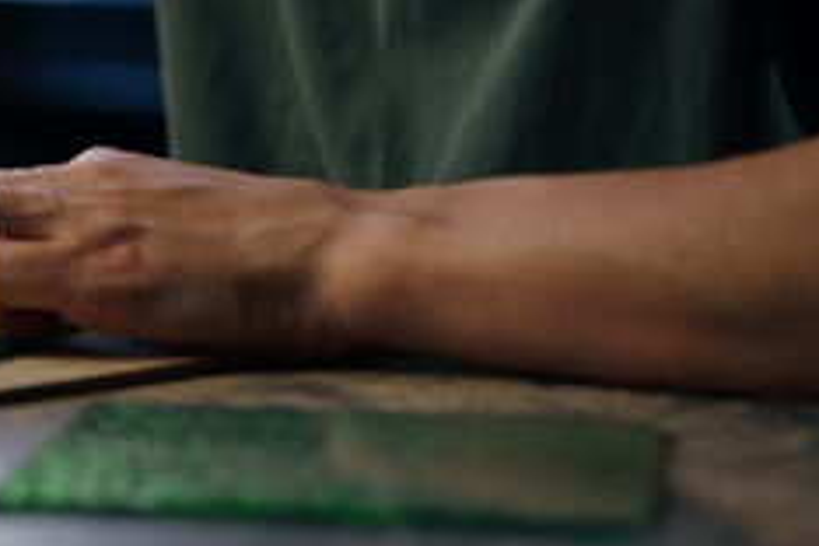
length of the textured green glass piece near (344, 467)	138mm.
